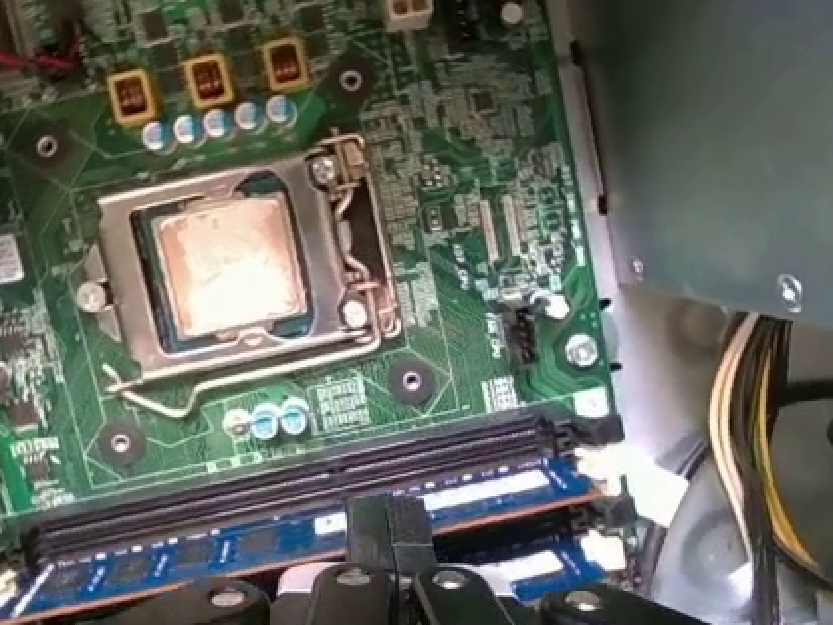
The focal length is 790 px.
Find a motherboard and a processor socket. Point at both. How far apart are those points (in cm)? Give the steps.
Motherboard: at (159, 205), depth ≈ 18.8 cm
Processor socket: at (256, 264), depth ≈ 18.9 cm
Gap in the image plane ≈ 2.7 cm
Depth gap = 18.9 - 18.8 = 0.1 cm
Total distance = √(gap in the image plane² + depth gap²) = √(2.7² + 0.1²) = 2.7 cm
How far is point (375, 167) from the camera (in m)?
0.192
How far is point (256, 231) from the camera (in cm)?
18.8
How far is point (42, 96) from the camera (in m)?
0.188
